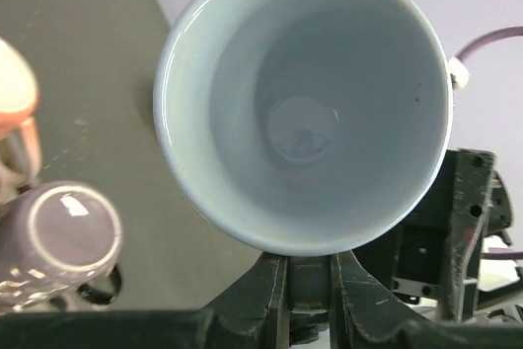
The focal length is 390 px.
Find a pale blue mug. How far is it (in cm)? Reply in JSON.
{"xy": [304, 89], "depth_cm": 15.6}
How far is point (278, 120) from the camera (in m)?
0.160
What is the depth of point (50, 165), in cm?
40.2
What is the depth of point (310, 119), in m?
0.159
